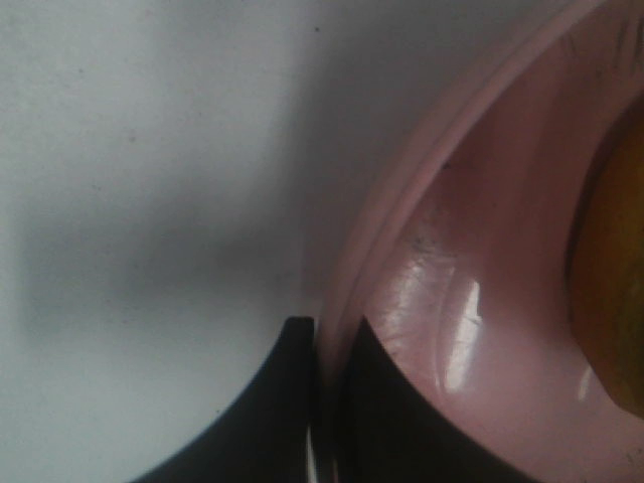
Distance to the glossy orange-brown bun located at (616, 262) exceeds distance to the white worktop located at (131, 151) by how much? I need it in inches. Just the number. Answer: 0.9
